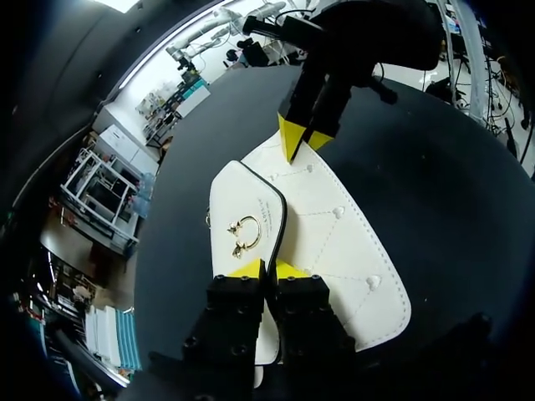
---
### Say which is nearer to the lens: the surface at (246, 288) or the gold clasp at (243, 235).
the surface at (246, 288)

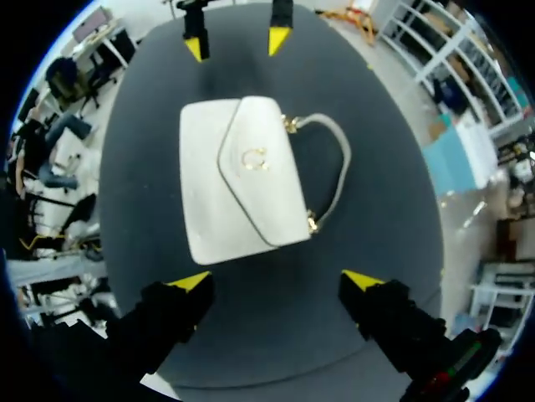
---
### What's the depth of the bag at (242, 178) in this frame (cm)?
18.2 centimetres

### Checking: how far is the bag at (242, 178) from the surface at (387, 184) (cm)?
25.5 centimetres

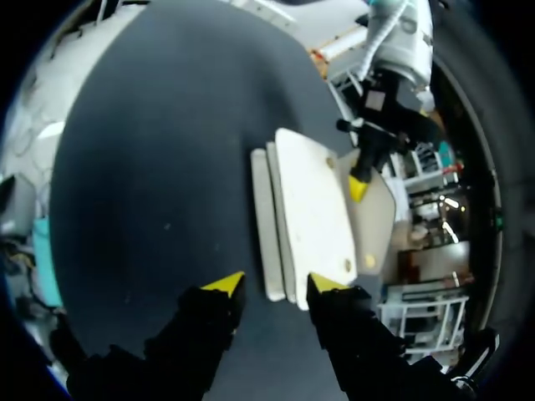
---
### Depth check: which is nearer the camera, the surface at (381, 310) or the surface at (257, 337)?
the surface at (257, 337)

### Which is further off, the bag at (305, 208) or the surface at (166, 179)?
the bag at (305, 208)

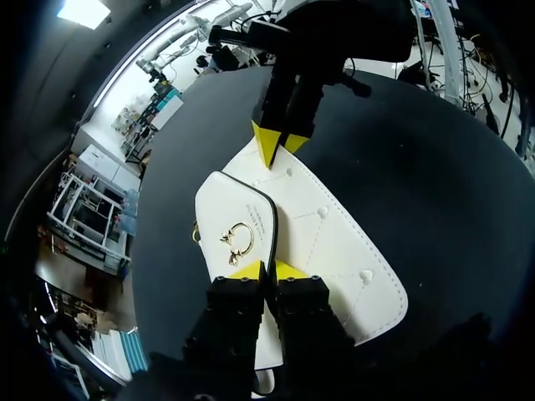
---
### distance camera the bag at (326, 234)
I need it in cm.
10.1 centimetres

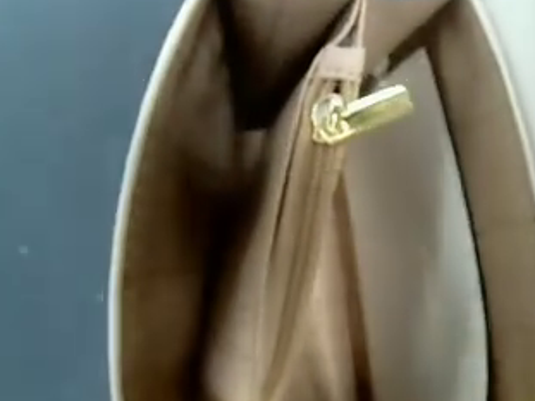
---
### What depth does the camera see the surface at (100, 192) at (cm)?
18.0 centimetres

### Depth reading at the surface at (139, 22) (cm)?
19.8 centimetres

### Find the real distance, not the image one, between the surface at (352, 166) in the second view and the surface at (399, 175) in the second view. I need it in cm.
11.3 centimetres

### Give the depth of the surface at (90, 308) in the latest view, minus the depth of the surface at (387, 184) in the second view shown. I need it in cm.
-10.4 centimetres

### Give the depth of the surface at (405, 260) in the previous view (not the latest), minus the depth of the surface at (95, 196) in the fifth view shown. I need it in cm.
-7.8 centimetres

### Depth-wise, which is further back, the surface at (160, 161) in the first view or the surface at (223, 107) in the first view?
the surface at (160, 161) in the first view

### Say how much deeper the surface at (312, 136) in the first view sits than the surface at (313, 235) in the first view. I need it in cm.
3.4 centimetres

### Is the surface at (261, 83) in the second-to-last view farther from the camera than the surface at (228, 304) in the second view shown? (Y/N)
Y

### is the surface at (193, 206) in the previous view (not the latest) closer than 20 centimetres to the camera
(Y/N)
N

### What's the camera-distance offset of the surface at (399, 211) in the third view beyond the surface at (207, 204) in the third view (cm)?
125.3 centimetres

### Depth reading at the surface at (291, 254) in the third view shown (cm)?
16.8 centimetres

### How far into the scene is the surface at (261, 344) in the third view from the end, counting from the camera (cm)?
17.5 centimetres

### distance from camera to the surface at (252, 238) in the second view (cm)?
18.0 centimetres

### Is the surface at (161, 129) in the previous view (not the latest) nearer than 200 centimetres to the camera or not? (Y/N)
Y

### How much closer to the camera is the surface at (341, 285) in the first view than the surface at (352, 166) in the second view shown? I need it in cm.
18.5 centimetres

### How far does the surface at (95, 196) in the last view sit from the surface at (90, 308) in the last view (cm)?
5.5 centimetres

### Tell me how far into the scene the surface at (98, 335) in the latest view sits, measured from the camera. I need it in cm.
16.7 centimetres

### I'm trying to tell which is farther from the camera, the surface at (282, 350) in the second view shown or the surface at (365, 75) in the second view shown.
the surface at (365, 75) in the second view shown

